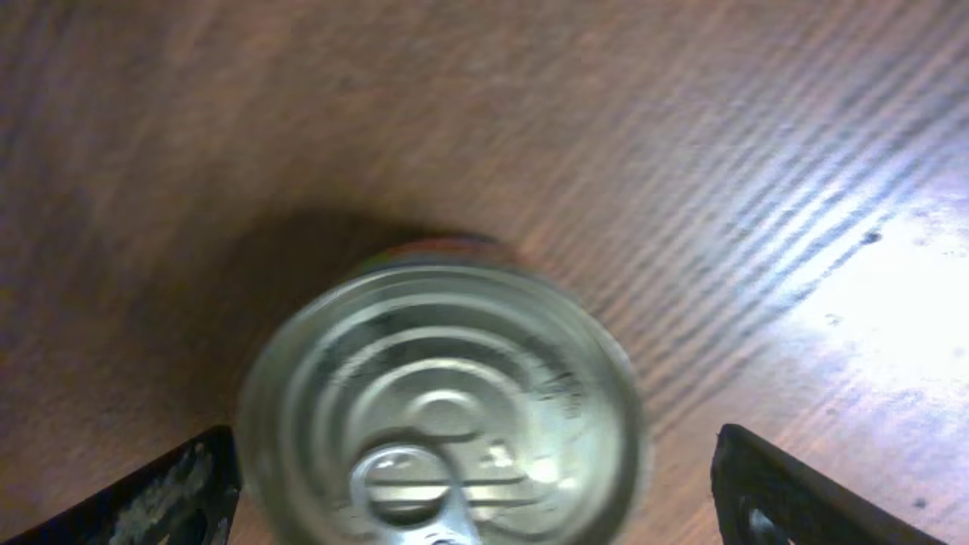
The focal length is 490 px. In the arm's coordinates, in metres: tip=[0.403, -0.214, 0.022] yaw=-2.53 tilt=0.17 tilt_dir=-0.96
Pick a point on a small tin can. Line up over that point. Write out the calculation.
Small tin can: pixel (445, 356)
Spot straight below the gripper: (479, 450)
Gap right in the image ≈ -0.006 m
Gap up in the image ≈ 0.020 m
Image right, in the arm's axes = (cos(yaw), sin(yaw)) = (cos(-2.53), sin(-2.53)) = (-0.819, -0.574)
Image up, in the arm's axes = (-sin(yaw), cos(yaw)) = (0.574, -0.819)
Move = gap right * image right + gap up * image up = -0.006 * (-0.819, -0.574) + 0.020 * (0.574, -0.819) = (0.016, -0.013) m
New position = tip + move = (0.403, -0.214) + (0.016, -0.013) = (0.419, -0.227) m
Distance to move = sqrt(0.016^2 + (-0.013)^2) = 0.021 m
Lined up before moving (within 0.02 m)? 0.021 >= 0.02, so no
